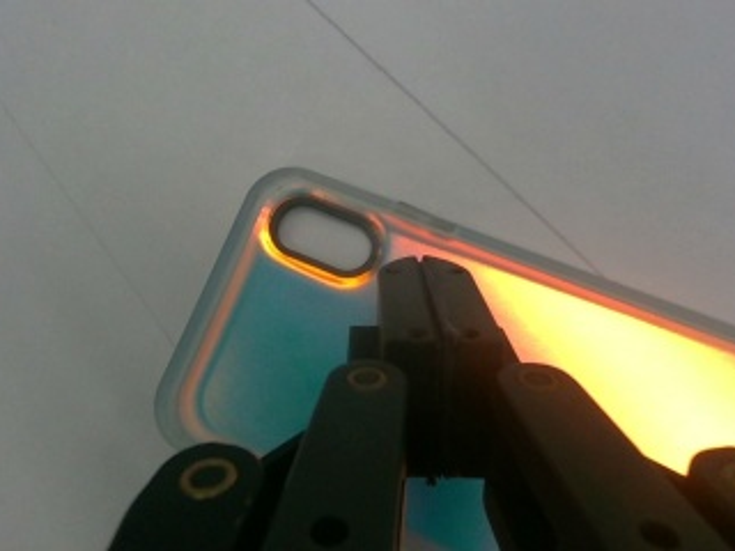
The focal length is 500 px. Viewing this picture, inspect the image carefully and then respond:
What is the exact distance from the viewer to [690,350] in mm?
112

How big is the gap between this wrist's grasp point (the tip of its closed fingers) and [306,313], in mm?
30

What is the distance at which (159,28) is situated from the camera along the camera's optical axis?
15.5 centimetres

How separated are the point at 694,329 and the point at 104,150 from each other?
16.5 centimetres

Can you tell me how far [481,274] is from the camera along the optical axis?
0.123 meters

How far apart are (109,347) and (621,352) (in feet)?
0.427

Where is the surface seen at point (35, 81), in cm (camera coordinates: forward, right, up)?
(15.8, -10.5, 6.1)

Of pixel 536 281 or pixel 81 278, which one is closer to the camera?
pixel 536 281

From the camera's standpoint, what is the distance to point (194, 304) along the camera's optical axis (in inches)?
5.27

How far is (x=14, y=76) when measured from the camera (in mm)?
159

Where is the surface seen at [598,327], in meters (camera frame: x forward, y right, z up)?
(0.116, 0.054, -0.012)

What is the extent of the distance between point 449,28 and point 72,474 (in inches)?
6.17

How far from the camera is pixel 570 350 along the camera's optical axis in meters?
0.116

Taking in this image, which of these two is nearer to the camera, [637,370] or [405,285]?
[405,285]

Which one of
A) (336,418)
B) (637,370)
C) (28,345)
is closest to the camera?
(336,418)

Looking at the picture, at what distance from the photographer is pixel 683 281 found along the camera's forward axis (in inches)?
4.55

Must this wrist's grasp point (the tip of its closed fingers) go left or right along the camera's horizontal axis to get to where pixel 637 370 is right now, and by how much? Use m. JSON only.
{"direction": "right", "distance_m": 0.052}

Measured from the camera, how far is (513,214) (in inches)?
4.93

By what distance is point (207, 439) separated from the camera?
0.126 m

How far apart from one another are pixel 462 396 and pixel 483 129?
3.20 inches

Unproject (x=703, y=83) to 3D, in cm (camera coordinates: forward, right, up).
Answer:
(12.4, 8.5, 4.9)

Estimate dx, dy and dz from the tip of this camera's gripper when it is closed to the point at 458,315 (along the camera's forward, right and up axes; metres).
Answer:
(-0.030, 0.005, 0.000)

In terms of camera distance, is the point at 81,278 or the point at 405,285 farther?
the point at 81,278

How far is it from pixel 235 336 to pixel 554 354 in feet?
0.260

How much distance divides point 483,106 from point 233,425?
0.105 metres

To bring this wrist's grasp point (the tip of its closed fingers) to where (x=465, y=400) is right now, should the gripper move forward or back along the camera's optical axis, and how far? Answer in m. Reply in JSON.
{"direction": "back", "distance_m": 0.037}

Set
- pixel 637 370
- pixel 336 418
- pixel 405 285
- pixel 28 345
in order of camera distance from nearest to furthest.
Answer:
1. pixel 336 418
2. pixel 405 285
3. pixel 637 370
4. pixel 28 345
